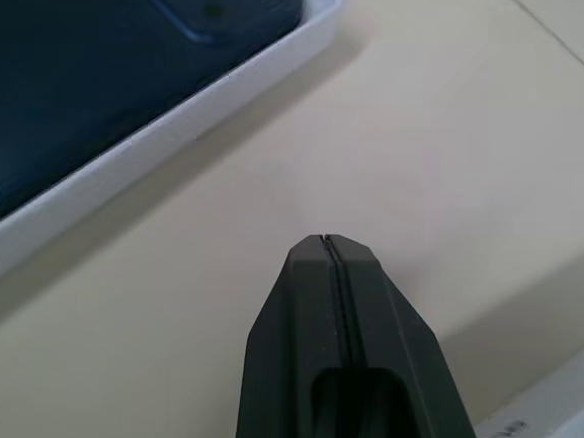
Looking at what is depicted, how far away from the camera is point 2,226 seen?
0.302 feet

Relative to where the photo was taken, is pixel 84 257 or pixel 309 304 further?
pixel 84 257

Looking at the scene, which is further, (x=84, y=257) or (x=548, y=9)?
(x=548, y=9)

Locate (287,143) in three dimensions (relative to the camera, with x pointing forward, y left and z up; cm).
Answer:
(12.3, 0.1, 2.3)

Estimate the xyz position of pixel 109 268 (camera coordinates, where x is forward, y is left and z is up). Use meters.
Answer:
(0.107, 0.049, -0.013)

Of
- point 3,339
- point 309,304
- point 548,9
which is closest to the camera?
point 309,304

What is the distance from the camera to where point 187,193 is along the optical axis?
11.5 centimetres

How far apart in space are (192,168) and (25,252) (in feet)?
0.16

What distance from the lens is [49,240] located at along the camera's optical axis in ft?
0.35

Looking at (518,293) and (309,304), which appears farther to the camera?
(518,293)

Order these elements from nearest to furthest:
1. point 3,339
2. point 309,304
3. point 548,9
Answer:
1. point 309,304
2. point 3,339
3. point 548,9

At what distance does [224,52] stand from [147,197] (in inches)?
1.93

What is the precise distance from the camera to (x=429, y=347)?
0.204 feet

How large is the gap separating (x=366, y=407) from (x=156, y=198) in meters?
0.08

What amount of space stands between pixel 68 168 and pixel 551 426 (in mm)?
132

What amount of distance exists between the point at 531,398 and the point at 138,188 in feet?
0.39

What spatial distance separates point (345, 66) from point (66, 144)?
0.289ft

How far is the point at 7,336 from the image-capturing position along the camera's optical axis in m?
0.10

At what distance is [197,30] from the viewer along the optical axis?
0.12 m

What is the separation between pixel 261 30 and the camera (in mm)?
124

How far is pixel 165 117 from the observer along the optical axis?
10.8 cm

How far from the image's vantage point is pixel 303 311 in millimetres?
65

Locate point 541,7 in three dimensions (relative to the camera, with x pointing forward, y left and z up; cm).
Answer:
(15.8, -9.9, 8.4)
